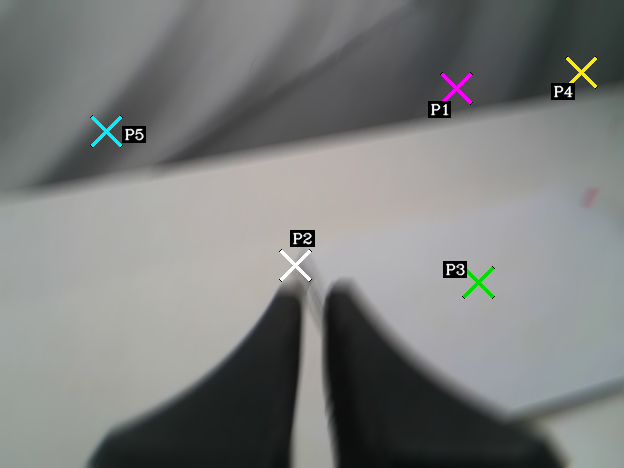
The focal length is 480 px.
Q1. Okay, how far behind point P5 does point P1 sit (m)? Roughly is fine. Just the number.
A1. 0.23

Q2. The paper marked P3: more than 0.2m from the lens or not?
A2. Yes

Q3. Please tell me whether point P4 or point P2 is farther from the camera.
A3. point P4

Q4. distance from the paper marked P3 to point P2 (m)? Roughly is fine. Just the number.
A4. 0.17

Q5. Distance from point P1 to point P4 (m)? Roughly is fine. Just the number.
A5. 0.35

